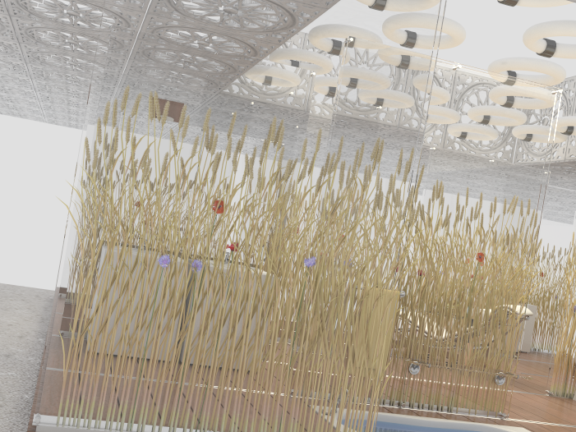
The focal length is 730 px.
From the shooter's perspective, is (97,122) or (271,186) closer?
(97,122)

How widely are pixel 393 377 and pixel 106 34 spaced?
324cm

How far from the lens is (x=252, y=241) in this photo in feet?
12.4

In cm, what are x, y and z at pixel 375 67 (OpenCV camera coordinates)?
(47, -80, 396)

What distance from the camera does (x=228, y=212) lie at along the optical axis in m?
3.75

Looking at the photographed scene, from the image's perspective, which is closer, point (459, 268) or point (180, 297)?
point (180, 297)

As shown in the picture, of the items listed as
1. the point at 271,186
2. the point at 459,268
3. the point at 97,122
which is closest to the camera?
the point at 97,122

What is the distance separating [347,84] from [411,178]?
0.62 meters

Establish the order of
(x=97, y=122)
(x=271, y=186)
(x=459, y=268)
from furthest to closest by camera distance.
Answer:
(x=459, y=268) > (x=271, y=186) > (x=97, y=122)

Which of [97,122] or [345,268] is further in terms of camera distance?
[345,268]

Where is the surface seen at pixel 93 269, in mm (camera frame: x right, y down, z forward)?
(-961, 265, 3558)

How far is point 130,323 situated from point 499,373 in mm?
3008

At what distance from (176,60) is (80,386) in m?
1.69

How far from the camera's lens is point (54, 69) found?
9.51m

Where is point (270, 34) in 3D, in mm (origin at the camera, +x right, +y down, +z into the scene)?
(-91, -939, 3794)

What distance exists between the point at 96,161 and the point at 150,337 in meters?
0.92

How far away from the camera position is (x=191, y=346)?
3704 millimetres

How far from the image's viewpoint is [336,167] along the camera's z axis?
3911 millimetres

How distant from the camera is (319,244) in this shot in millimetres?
3890

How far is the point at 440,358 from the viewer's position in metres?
5.50

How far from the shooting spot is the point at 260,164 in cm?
379

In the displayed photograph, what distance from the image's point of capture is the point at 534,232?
571cm

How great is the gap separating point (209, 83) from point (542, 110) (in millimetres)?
3100
